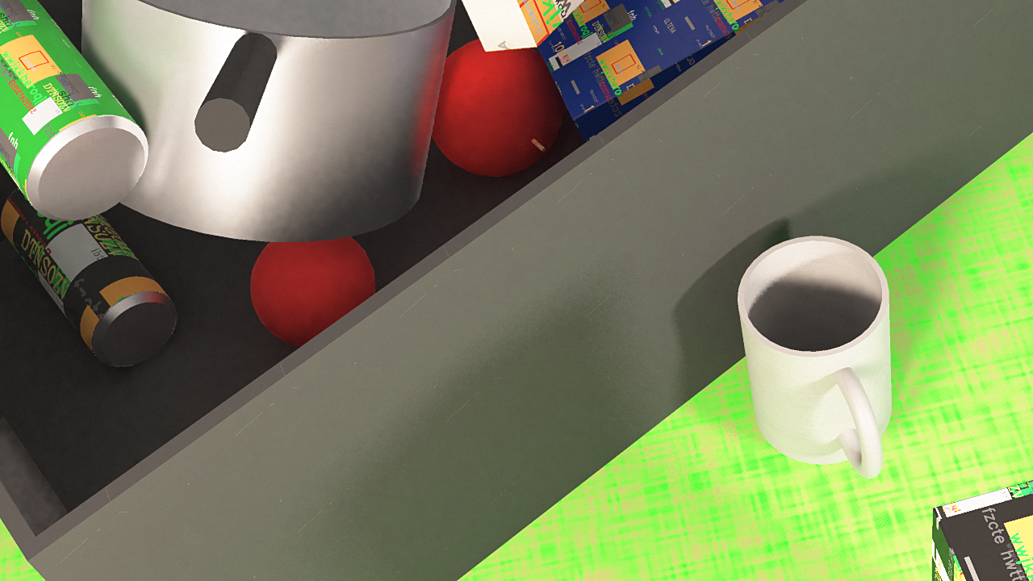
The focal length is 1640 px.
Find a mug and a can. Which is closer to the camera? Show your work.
Mug: at (819, 386), depth ≈ 77.9 cm
Can: at (93, 282), depth ≈ 93.4 cm
Compare the depths: 77.9 < 93.4
Closer to the camera: mug
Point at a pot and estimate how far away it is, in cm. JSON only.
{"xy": [308, 123], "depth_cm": 83.1}
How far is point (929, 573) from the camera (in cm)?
79.2
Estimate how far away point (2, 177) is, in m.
1.01
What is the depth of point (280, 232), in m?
0.86
